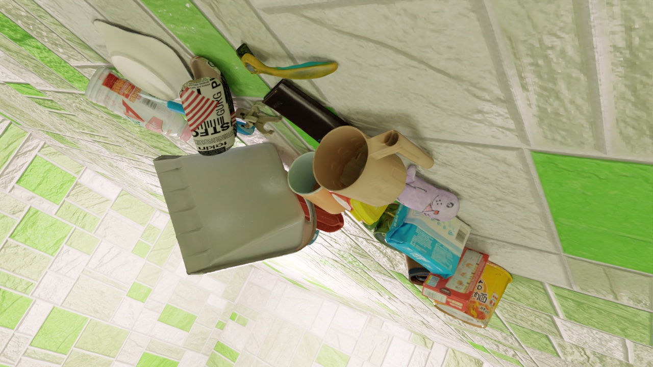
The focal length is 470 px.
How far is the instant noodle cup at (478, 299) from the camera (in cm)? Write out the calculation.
Edge pixels: (491, 261), (459, 320)
Actual size across the line of sight ~ 13.3 cm
Size in the image = sqrt((491 - 459)**2 + (320 - 261)**2) = 67 px
Distance from the camera = focal length * actual size / size in the image = 470 * 13.3 / 67 = 93.3 cm
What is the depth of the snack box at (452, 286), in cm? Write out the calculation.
Edge pixels: (466, 247), (441, 303)
Actual size across the line of sight ~ 10.6 cm
Size in the image = sqrt((466 - 441)**2 + (303 - 247)**2) = 61 px
Distance from the camera = focal length * actual size / size in the image = 470 * 10.6 / 61 = 81.7 cm
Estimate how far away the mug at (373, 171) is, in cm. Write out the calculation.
Edge pixels: (312, 164), (433, 164)
Actual size across the line of sight ~ 15.4 cm
Size in the image = 433 - 312 = 121 px
Distance from the camera = focal length * actual size / size in the image = 470 * 15.4 / 121 = 59.8 cm
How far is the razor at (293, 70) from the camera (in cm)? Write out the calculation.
Edge pixels: (235, 51), (335, 71)
Actual size across the line of sight ~ 11.7 cm
Size in the image = sqrt((335 - 235)**2 + (71 - 51)**2) = 102 px
Distance from the camera = focal length * actual size / size in the image = 470 * 11.7 / 102 = 53.9 cm
